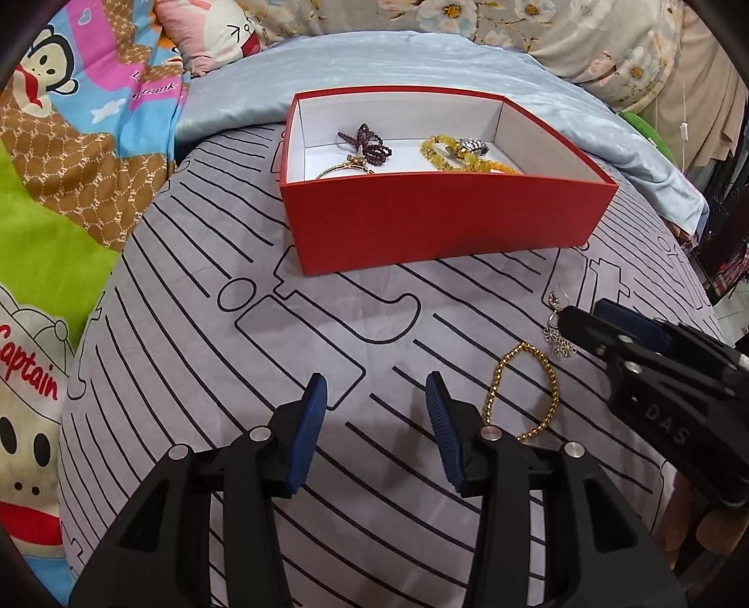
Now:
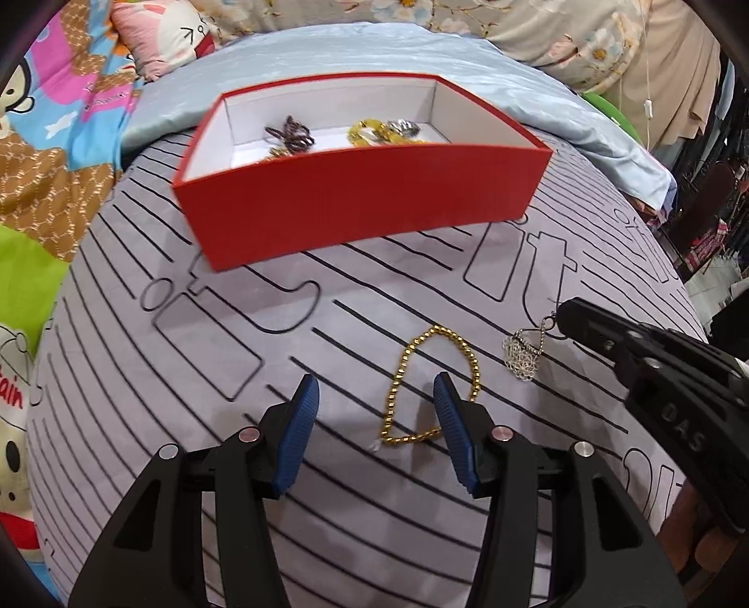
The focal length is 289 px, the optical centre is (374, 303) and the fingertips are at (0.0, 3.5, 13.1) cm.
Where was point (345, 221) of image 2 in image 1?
[433, 238]
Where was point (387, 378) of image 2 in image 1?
[483, 389]
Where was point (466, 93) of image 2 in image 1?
[532, 117]
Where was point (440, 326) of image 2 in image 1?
[526, 343]
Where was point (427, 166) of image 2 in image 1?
[509, 193]
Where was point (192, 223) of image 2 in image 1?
[292, 226]
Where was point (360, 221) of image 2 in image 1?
[447, 239]
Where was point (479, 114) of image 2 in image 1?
[547, 140]
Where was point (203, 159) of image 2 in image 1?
[292, 159]
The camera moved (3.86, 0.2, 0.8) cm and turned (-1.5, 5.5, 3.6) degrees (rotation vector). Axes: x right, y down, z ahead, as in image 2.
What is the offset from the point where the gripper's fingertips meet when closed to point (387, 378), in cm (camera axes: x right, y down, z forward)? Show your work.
In image 1: (483, 389)
Lens distortion: too large to triangulate
Depth ≈ 13.2 cm
Right of the camera = (x − centre x) × depth / focal length = (387 − 374) × 13.2 / 289 = 0.6 cm
Down from the camera = (y − centre y) × depth / focal length = (378 − 303) × 13.2 / 289 = 3.4 cm
Offset = (right, down, depth) − fingertips = (0.6, 3.4, 13.2) − (0.0, 3.5, 13.1) = (0.6, -0.1, 0.1) cm
Between the fingers? yes
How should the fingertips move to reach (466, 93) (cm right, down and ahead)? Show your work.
In image 1: (532, 117)
Lens distortion: too large to triangulate
Depth ≈ 20.8 cm
Right of the camera ≈ 8.6 cm
Down from the camera ≈ -19.8 cm
Offset = (right, down, depth) − fingertips = (8.6, -19.8, 20.8) − (0.0, 3.5, 13.1) = (8.6, -23.3, 7.7) cm
Between the fingers? no
